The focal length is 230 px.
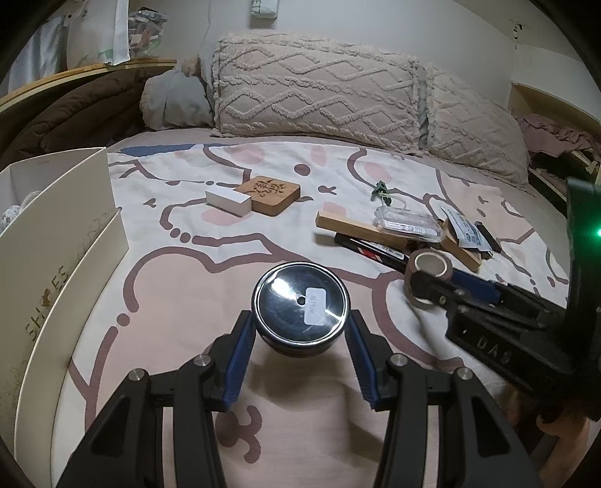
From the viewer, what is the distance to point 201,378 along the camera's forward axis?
0.220 ft

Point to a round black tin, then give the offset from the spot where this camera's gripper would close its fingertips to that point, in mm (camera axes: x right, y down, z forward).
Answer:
[299,300], offset (1, -15, -23)

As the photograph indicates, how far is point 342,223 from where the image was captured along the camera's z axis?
0.695 ft

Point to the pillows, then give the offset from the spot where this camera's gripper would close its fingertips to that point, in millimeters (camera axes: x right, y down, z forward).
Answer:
(319, 94), offset (63, -503, 409)

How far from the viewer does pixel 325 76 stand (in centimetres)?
51.4

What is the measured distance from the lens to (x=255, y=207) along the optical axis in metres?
0.266

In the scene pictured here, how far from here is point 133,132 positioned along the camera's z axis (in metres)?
0.571

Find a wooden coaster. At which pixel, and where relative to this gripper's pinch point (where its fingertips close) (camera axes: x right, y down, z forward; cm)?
[272,193], offset (-3.0, -11.3, 14.4)

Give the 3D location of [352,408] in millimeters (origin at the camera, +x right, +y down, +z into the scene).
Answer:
(33, 91, 115)

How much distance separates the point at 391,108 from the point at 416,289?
676mm

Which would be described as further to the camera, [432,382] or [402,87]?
[402,87]

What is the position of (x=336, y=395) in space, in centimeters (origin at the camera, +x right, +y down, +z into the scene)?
(2.4, 8.4, 12.2)

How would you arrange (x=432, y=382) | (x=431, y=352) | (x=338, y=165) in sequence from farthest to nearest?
(x=338, y=165), (x=431, y=352), (x=432, y=382)

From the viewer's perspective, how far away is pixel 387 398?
0.206 ft

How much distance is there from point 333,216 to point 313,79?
558mm

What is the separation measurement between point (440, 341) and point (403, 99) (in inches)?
29.41

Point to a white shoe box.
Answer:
(56, 244)

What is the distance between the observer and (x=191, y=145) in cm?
41.7

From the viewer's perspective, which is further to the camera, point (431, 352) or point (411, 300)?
point (411, 300)

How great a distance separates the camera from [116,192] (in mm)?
275

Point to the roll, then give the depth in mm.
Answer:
[428, 263], 177 mm

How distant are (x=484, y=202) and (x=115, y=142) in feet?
3.431
